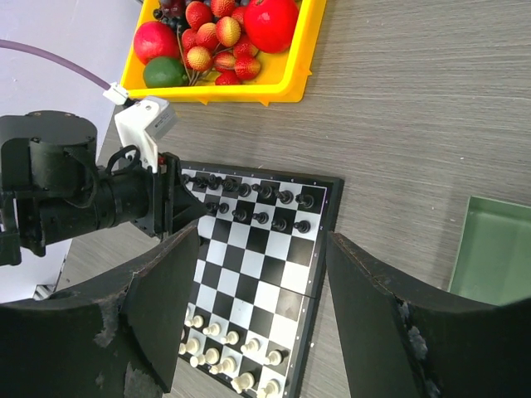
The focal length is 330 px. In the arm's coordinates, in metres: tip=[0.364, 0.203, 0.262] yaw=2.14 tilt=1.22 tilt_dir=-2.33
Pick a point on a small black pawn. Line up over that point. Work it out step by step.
Small black pawn: at (260, 217)
Going straight down, the gripper lands at: (387, 267)
Error right in the image ≈ -0.141 m
Error up in the image ≈ 0.063 m
Image right, in the arm's axes = (cos(yaw), sin(yaw)) = (cos(2.14), sin(2.14)) = (-0.539, 0.842)
Image up, in the arm's axes = (-sin(yaw), cos(yaw)) = (-0.842, -0.539)
Move = error right × image right + error up × image up = -0.141 × (-0.539, 0.842) + 0.063 × (-0.842, -0.539) = (0.023, -0.153) m
New position = tip + move = (0.364, 0.203) + (0.023, -0.153) = (0.387, 0.050) m
Distance to move = √(0.023² + (-0.153)²) = 0.155 m
Lined up before the move (within 0.02 m)? 0.155 ≥ 0.02, so no
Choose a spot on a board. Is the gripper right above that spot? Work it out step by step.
Board: at (259, 278)
Going straight down, the gripper lands at: (387, 267)
Error right in the image ≈ -0.153 m
Error up in the image ≈ -0.010 m
Image right, in the arm's axes = (cos(yaw), sin(yaw)) = (cos(2.14), sin(2.14)) = (-0.539, 0.842)
Image up, in the arm's axes = (-sin(yaw), cos(yaw)) = (-0.842, -0.539)
Move = error right × image right + error up × image up = -0.153 × (-0.539, 0.842) + (-0.010) × (-0.842, -0.539) = (0.091, -0.123) m
New position = tip + move = (0.364, 0.203) + (0.091, -0.123) = (0.455, 0.080) m
Distance to move = √(0.091² + (-0.123)²) = 0.153 m
Lined up (within 0.02 m)? 0.153 ≥ 0.02, so no
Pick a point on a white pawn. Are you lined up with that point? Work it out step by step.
White pawn: at (244, 381)
Going straight down, the gripper lands at: (387, 267)
Error right in the image ≈ -0.169 m
Error up in the image ≈ -0.131 m
Image right, in the arm's axes = (cos(yaw), sin(yaw)) = (cos(2.14), sin(2.14)) = (-0.539, 0.842)
Image up, in the arm's axes = (-sin(yaw), cos(yaw)) = (-0.842, -0.539)
Move = error right × image right + error up × image up = -0.169 × (-0.539, 0.842) + (-0.131) × (-0.842, -0.539) = (0.201, -0.072) m
New position = tip + move = (0.364, 0.203) + (0.201, -0.072) = (0.565, 0.131) m
Distance to move = √(0.201² + (-0.072)²) = 0.214 m
Lined up (within 0.02 m)? 0.214 ≥ 0.02, so no
